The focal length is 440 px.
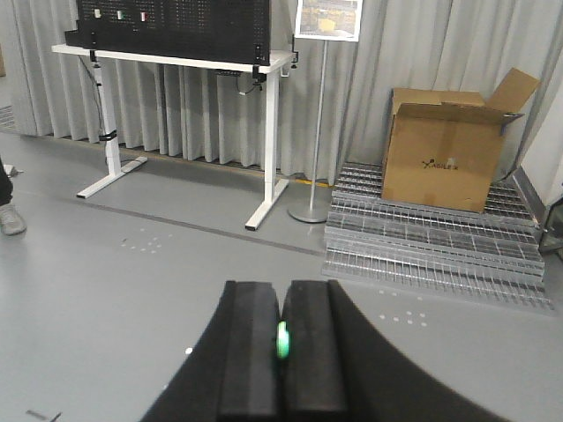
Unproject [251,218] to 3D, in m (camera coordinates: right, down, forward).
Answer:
(-0.164, 0.043, 2.345)

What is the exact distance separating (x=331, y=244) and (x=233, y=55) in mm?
1002

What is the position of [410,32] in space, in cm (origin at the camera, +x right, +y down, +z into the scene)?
(72.2, -100.3, 242.0)

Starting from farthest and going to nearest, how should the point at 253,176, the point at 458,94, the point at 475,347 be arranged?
the point at 253,176 > the point at 458,94 > the point at 475,347

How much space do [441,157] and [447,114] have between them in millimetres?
218

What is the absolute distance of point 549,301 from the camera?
1.874m

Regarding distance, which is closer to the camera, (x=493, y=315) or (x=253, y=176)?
(x=493, y=315)

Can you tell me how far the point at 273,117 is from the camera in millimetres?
2266

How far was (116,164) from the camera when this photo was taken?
2774 mm

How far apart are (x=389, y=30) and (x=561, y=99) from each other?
988mm

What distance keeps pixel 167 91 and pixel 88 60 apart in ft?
1.932

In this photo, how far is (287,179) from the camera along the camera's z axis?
2.860m

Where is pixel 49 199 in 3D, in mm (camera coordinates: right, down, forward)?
(-1324, -67, 2509)

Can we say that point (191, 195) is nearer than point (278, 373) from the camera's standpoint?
No

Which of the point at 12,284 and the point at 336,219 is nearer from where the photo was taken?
the point at 12,284

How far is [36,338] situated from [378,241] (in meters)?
1.444

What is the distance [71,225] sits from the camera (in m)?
2.264

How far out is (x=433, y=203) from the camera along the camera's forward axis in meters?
2.165

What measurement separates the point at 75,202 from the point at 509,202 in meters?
2.364

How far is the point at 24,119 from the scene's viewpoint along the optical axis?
10.872 ft

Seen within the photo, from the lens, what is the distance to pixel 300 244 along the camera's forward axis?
7.225ft

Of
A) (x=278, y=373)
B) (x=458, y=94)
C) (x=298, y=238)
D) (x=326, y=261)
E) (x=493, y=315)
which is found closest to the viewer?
(x=278, y=373)

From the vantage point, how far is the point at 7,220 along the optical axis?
7.023ft
